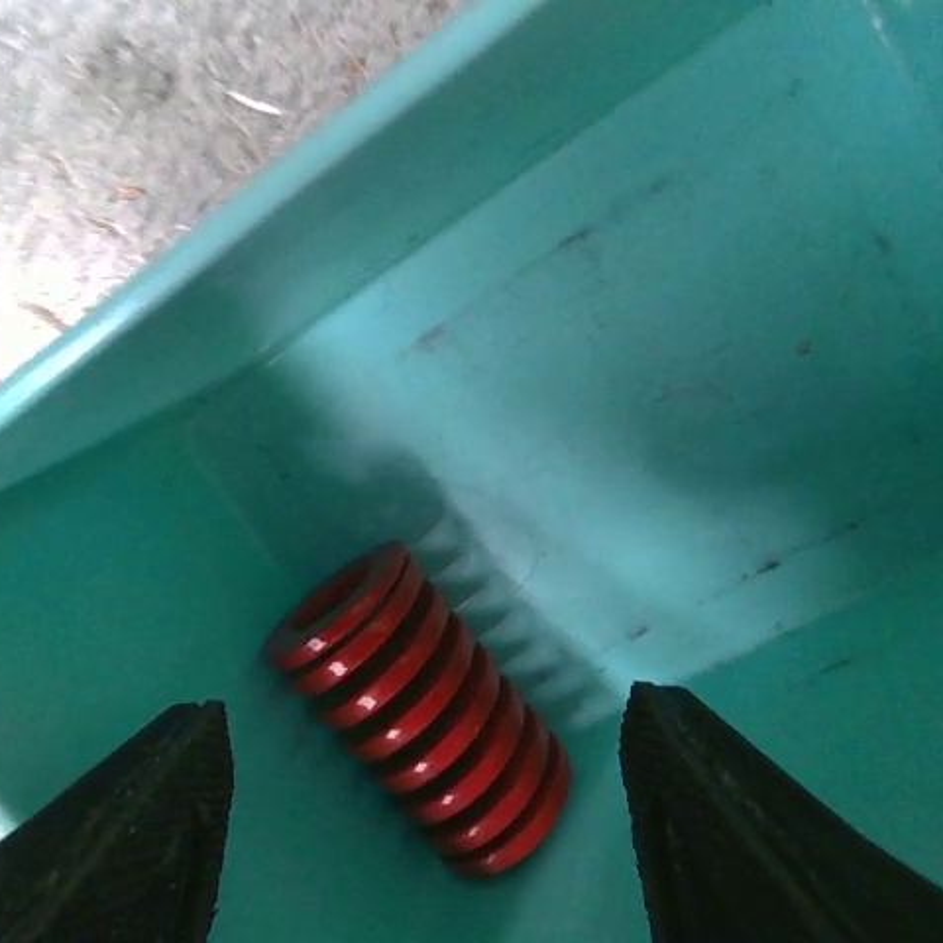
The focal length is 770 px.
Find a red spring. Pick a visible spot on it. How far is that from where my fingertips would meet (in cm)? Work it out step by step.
Where the fingertips would meet: pixel (412, 731), depth ≈ 9.6 cm
Red spring: pixel (395, 672), depth ≈ 11.5 cm
Forward = object depth - fingertip depth = 11.5 - 9.6 = 1.9 cm
Right of the fingertips ≈ -0.2 cm
Down from the fingertips ≈ -0.2 cm
Straight-line distance = √(forward² + right² + down²) = √(1.9² + (-0.2)² + (-0.2)²) = 1.9 cm
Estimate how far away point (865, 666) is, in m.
0.119
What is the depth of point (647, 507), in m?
0.131
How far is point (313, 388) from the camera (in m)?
0.133
